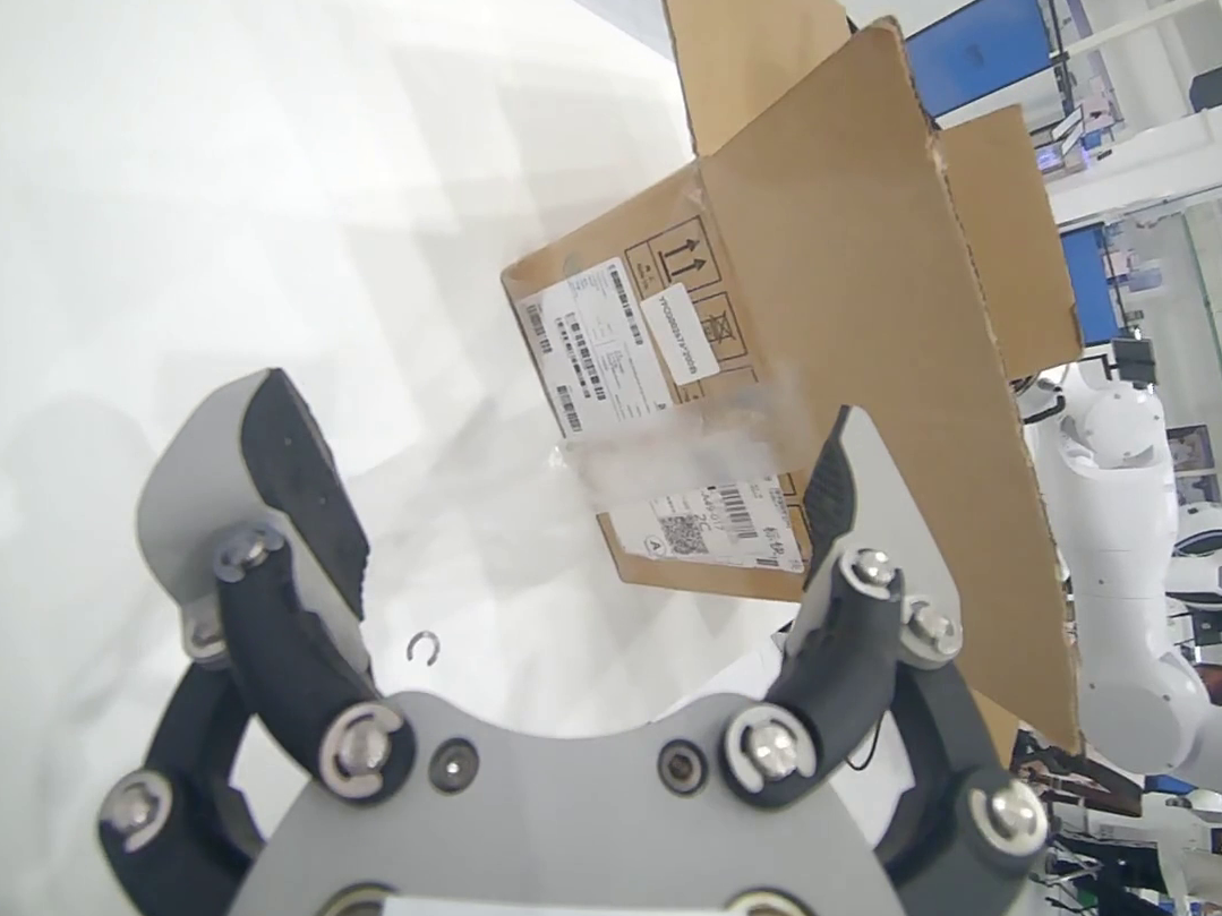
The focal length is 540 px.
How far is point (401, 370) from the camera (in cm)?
30.4
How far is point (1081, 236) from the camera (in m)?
4.671
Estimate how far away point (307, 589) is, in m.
0.080
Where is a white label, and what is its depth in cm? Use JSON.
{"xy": [674, 320], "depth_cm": 28.8}
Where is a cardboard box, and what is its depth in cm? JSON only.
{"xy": [840, 191], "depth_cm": 18.0}
